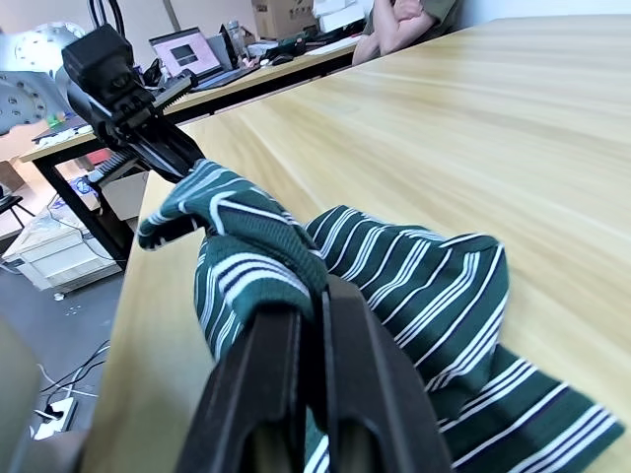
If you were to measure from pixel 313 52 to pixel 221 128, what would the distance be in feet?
2.769

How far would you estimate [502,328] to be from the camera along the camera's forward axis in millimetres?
177

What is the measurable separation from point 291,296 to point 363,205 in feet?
0.861

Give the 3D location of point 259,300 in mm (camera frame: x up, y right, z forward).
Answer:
(-10, -12, 65)

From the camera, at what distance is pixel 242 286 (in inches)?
2.66

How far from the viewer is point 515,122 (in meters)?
0.363

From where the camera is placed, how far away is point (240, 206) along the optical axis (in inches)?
3.54

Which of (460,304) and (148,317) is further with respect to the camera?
(148,317)

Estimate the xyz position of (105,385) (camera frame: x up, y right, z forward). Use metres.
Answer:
(-0.099, -0.160, 0.229)

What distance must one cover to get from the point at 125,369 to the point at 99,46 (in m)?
0.265

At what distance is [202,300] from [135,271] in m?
0.258

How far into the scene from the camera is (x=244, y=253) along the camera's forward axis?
0.078m

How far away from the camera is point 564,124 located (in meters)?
0.331

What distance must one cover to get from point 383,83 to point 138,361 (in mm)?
671

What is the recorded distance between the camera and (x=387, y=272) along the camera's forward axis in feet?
0.674

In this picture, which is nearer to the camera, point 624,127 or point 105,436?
point 105,436

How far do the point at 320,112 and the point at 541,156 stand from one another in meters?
0.416

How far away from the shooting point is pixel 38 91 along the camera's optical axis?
29.4 cm

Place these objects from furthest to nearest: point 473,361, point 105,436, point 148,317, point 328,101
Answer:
point 328,101 > point 148,317 > point 105,436 > point 473,361

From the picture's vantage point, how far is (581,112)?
34.0 cm

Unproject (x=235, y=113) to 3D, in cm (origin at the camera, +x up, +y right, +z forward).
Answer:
(38.0, -21.7, 80.4)

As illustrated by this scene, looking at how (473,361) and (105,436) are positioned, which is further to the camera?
(105,436)

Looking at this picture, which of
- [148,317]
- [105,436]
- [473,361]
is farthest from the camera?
[148,317]
